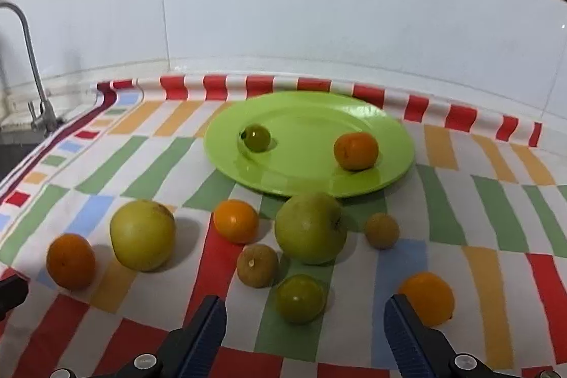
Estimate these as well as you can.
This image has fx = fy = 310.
Pulling the yellow-green apple near (143, 235) toward the side edge of the photo it's farthest from: left or right?
A. right
B. left
=> A
A speaker who always confuses left and right asks for 'the right one' of the small green fruit near (256, 137) and the yellow-green apple near (143, 235) in this picture. Which do they actually want, the yellow-green apple near (143, 235) or the small green fruit near (256, 137)?
A. the small green fruit
B. the yellow-green apple
=> B
Suppose the small green fruit near (256, 137) slid a tiny bit right within the picture. Would its on-screen distance from the orange near (355, 151) grow?
A. yes
B. no
=> B
